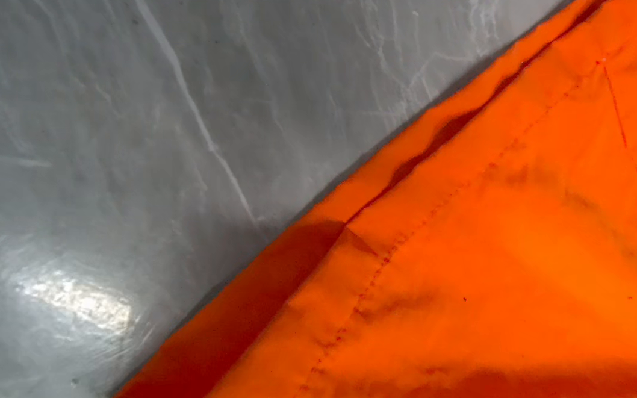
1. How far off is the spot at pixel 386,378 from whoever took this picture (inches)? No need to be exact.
6 inches
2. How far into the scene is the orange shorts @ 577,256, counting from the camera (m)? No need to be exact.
0.17 metres
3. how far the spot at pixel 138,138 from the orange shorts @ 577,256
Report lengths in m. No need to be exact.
0.18 metres
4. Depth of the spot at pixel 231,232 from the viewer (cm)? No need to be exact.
14 centimetres
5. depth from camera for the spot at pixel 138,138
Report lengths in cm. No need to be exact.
13 centimetres
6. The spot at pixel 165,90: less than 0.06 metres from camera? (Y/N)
N
